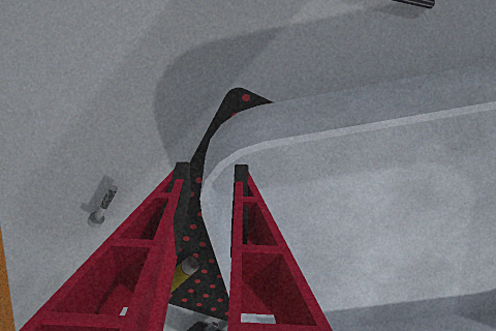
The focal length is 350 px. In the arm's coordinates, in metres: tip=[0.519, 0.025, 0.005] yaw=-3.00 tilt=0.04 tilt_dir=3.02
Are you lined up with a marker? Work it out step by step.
Marker: at (184, 271)
Spot straight below the gripper: (220, 85)
Offset right in the picture ≈ -0.027 m
Offset up in the picture ≈ -0.157 m
Picture right, in the arm's axes = (cos(yaw), sin(yaw)) = (cos(-3.00), sin(-3.00)) = (-0.990, -0.141)
Picture up, in the arm's axes = (-sin(yaw), cos(yaw)) = (0.141, -0.990)
Move = offset right · picture right + offset up · picture up = -0.027 · (-0.990, -0.141) + (-0.157) · (0.141, -0.990) = (0.005, 0.159) m
Goal = tip + move = (0.519, 0.025) + (0.005, 0.159) = (0.524, 0.184) m
Distance to move = √(0.005² + 0.159²) = 0.159 m
Lined up (within 0.02 m)? 0.159 ≥ 0.02, so no
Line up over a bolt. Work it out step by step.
Bolt: at (98, 215)
Spot straight below the gripper: (220, 85)
Offset right in the picture ≈ -0.089 m
Offset up in the picture ≈ -0.102 m
Picture right, in the arm's axes = (cos(yaw), sin(yaw)) = (cos(-3.00), sin(-3.00)) = (-0.990, -0.141)
Picture up, in the arm's axes = (-sin(yaw), cos(yaw)) = (0.141, -0.990)
Move = offset right · picture right + offset up · picture up = -0.089 · (-0.990, -0.141) + (-0.102) · (0.141, -0.990) = (0.074, 0.114) m
Goal = tip + move = (0.519, 0.025) + (0.074, 0.114) = (0.593, 0.139) m
Distance to move = √(0.074² + 0.114²) = 0.136 m
Lined up before the move (within 0.02 m)? 0.136 ≥ 0.02, so no
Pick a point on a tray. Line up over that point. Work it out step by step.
Tray: at (392, 212)
Spot straight below the gripper: (220, 85)
Offset right in the picture ≈ 0.129 m
Offset up in the picture ≈ -0.098 m
Picture right, in the arm's axes = (cos(yaw), sin(yaw)) = (cos(-3.00), sin(-3.00)) = (-0.990, -0.141)
Picture up, in the arm's axes = (-sin(yaw), cos(yaw)) = (0.141, -0.990)
Move = offset right · picture right + offset up · picture up = 0.129 · (-0.990, -0.141) + (-0.098) · (0.141, -0.990) = (-0.142, 0.079) m
Goal = tip + move = (0.519, 0.025) + (-0.142, 0.079) = (0.377, 0.104) m
Distance to move = √((-0.142)² + 0.079²) = 0.162 m
Lined up before the move (within 0.02 m)? 0.162 ≥ 0.02, so no
